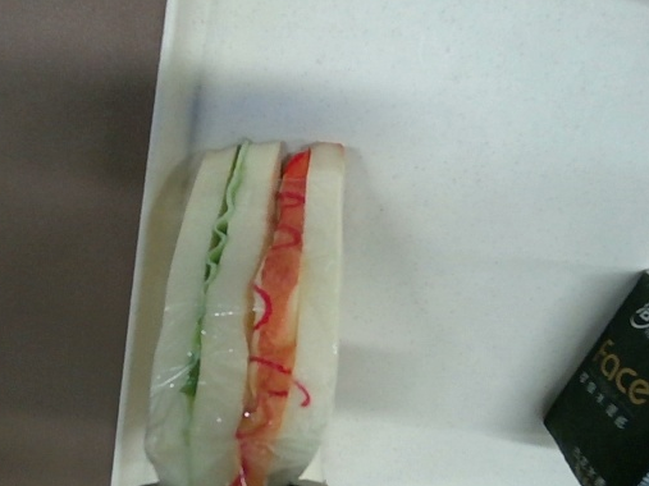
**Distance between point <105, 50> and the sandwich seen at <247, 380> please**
Somewhere around 12.6 cm.

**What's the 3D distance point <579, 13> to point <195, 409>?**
Roughly 16.4 cm in a straight line.

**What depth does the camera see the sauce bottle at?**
There isn't a sauce bottle in this view.

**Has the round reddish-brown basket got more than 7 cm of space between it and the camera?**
This photo doesn't show any round reddish-brown basket.

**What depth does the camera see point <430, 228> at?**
It's roughly 18.2 cm from the lens.

